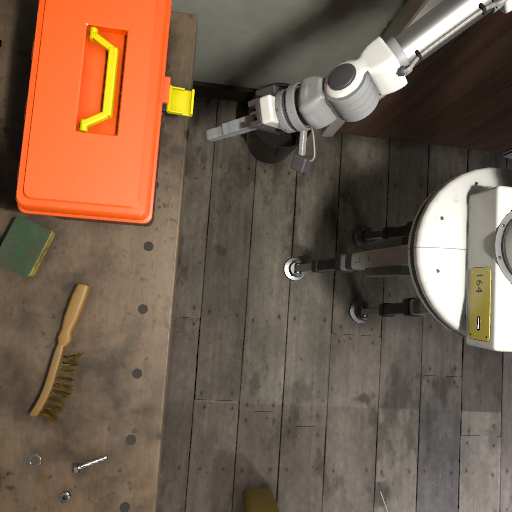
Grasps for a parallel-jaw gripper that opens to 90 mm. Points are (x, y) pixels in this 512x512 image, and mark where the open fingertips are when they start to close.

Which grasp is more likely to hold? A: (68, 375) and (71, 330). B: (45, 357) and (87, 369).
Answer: B

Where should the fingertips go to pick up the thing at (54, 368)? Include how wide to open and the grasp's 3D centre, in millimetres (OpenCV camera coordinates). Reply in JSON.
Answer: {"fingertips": [[53, 344], [88, 354]], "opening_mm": 65, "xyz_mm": [-339, 172, 767]}

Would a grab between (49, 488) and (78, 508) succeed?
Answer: Yes

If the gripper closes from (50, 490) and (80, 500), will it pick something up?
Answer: Yes

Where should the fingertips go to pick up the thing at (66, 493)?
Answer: [[54, 490], [75, 502]]

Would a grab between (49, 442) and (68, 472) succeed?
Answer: No

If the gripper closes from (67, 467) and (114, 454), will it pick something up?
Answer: Yes

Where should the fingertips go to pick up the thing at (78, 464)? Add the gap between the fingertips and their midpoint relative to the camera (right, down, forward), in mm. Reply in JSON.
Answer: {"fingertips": [[82, 447], [96, 477]], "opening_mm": 60, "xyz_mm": [-301, 374, 759]}

